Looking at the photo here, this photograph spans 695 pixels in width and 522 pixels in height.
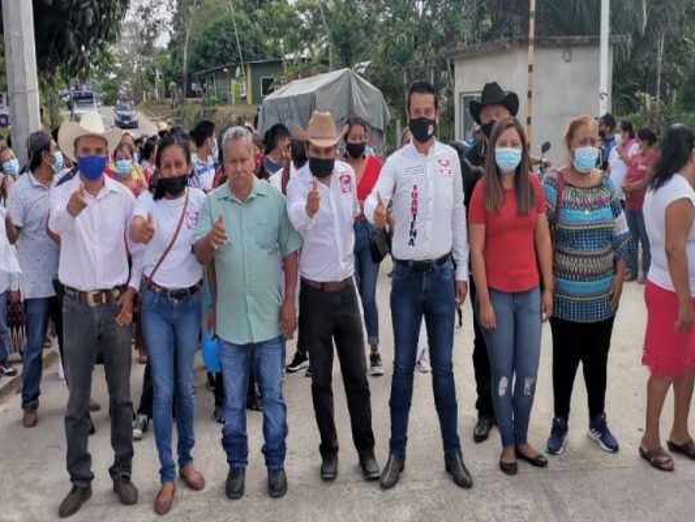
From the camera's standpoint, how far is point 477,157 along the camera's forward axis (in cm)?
479

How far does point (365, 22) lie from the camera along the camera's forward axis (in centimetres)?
2025

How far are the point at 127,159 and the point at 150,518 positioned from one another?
3480 millimetres

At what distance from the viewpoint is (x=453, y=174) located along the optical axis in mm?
4119

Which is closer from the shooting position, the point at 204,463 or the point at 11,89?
the point at 204,463

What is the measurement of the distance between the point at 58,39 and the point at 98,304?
579cm

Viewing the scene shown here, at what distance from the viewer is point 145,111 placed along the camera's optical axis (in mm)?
48996

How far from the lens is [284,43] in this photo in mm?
25197

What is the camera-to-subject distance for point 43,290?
199 inches

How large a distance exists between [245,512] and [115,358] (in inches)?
41.9

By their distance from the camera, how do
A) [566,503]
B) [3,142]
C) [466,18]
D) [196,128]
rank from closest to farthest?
1. [566,503]
2. [196,128]
3. [3,142]
4. [466,18]

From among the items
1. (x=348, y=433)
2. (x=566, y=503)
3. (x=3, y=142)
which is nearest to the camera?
(x=566, y=503)

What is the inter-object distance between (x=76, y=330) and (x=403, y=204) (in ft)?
6.07

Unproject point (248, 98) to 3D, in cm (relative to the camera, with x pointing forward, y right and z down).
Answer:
(4382, -578, -947)

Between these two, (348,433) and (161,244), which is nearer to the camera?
(161,244)

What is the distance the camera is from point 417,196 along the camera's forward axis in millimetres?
4039

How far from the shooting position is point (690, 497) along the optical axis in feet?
12.8

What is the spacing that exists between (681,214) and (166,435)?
3000mm

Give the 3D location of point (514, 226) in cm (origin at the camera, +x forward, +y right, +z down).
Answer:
(404, 90, -19)

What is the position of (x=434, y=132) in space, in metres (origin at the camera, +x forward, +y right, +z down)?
(4.09, 0.48, -0.70)

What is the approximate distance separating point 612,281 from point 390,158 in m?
1.48

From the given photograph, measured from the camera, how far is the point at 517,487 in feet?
13.4

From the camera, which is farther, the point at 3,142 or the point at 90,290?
the point at 3,142
